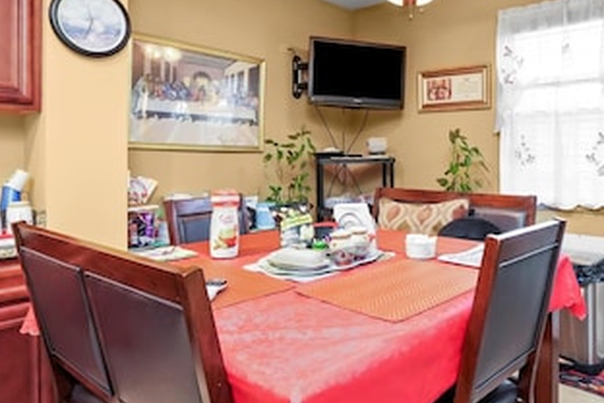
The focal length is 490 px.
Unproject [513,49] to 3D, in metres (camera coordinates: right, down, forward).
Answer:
(1.46, -1.04, 3.07)

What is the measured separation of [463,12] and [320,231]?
2.21 m

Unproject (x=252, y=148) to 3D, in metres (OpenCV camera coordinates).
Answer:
(-0.31, -0.40, 3.63)

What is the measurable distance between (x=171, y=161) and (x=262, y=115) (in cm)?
75

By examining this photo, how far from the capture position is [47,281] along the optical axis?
4.23ft

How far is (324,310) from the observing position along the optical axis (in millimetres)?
1224

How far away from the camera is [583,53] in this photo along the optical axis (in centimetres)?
273

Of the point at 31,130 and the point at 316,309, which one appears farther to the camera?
the point at 31,130

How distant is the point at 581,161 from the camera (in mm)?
2811

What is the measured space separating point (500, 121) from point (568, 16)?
800 millimetres

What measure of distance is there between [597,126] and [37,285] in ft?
9.44

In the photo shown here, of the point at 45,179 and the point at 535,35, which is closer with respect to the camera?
the point at 45,179

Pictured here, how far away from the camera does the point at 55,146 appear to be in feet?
7.77

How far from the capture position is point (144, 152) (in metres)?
3.17

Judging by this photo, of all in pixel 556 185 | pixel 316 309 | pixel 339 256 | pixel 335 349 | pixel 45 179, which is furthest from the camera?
pixel 556 185

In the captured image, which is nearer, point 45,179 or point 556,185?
point 45,179

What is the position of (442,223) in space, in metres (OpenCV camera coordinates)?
(0.83, 0.12, 2.77)

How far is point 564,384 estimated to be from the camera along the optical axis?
257 cm

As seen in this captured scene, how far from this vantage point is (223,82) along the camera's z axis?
11.3 ft

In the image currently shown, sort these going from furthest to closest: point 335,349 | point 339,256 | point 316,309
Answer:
point 339,256 > point 316,309 > point 335,349

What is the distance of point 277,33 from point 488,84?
1.63 metres

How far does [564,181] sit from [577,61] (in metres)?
0.77

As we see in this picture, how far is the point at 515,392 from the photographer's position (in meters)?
1.40
